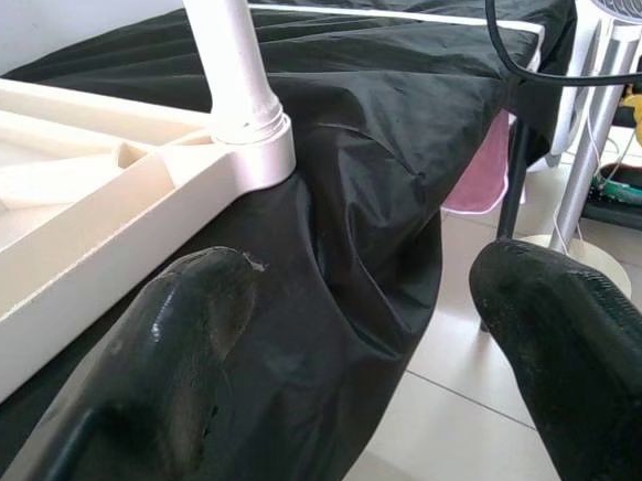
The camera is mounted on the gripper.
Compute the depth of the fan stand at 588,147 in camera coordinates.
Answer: 34.0 in
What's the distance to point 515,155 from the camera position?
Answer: 28.7 in
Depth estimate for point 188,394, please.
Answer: 2.6 in
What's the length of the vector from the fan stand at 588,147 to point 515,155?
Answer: 9.8 in
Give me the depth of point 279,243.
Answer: 10.2 in
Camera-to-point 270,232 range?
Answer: 10.4 in
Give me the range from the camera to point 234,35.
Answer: 10.7 in
